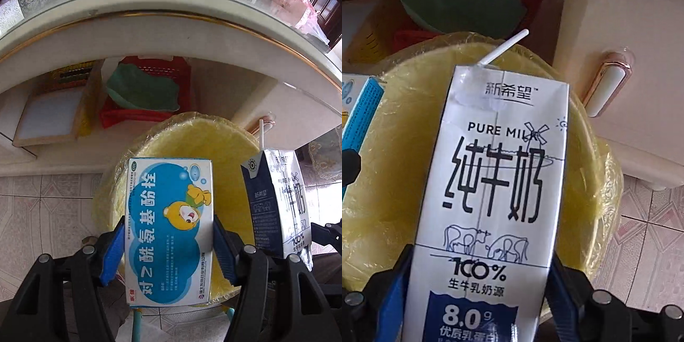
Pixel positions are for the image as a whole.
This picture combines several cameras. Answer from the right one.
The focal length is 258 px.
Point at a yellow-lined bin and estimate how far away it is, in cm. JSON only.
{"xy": [379, 209], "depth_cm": 28.7}
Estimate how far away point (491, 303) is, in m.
0.087
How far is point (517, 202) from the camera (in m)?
0.094
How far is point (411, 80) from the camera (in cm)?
23.1
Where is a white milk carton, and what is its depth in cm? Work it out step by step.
Position in the image: (491, 209)
Edges: (420, 209), (555, 234)
Size in the image = √((555 - 420)² + (234 - 209)²) = 137 px
True size ≈ 5.1 cm
Distance = focal length × true size / size in the image = 258 × 5.1 / 137 = 9.6 cm
